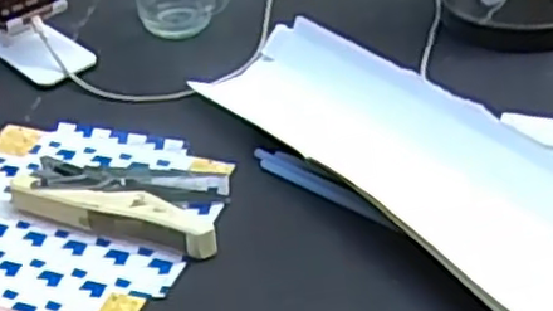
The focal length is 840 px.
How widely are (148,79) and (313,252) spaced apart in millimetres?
283

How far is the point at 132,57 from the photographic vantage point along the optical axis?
2.665ft

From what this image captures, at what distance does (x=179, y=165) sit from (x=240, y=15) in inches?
9.98

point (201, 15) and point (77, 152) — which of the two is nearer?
point (77, 152)

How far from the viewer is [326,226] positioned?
58.6cm

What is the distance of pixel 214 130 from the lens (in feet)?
2.27

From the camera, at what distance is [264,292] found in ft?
1.76

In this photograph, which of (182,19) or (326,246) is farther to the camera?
(182,19)

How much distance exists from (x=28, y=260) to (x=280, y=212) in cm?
18.4

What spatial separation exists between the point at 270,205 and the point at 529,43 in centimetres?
31.2

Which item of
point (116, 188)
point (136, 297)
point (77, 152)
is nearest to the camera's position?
point (136, 297)

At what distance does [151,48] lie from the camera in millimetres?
824

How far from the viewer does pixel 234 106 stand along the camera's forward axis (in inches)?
27.94

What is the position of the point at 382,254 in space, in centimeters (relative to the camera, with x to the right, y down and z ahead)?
(6.8, 6.4, 55.3)

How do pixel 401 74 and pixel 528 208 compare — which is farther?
pixel 401 74

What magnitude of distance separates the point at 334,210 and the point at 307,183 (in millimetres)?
39

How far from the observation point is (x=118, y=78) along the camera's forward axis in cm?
77.4

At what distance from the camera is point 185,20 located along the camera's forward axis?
844 millimetres

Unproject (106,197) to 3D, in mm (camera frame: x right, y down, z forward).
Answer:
(-121, 29, 593)

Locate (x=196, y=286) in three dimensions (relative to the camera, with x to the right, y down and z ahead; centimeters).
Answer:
(-5.2, 8.6, 54.9)

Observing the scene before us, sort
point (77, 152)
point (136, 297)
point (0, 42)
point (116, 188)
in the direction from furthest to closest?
point (0, 42) > point (77, 152) > point (116, 188) > point (136, 297)

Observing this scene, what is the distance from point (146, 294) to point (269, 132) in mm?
185

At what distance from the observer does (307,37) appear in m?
0.75
